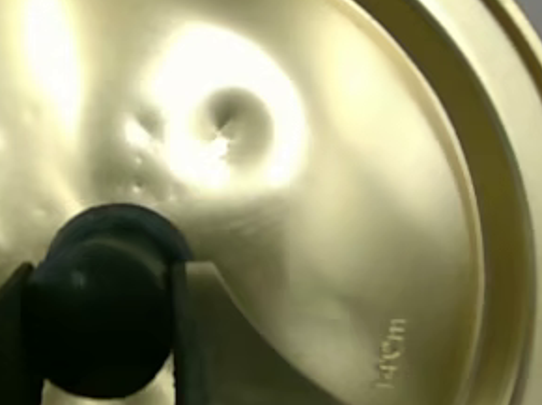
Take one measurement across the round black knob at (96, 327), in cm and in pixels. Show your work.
Real size ≈ 3.4 cm
Edge pixels: (85, 398), (117, 205)
Size in the image = √((117 - 85)² + (398 - 205)²) = 196 px
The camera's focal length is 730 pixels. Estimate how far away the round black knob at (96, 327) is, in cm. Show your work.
Depth = focal length × real size / size in the image = 730 × 3.4 / 196 = 12.7 cm
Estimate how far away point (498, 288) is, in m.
0.144
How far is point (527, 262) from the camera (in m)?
0.139
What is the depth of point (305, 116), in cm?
15.0
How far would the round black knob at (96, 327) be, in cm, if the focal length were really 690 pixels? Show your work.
Depth = focal length × real size / size in the image = 690 × 3.4 / 196 = 12.0 cm
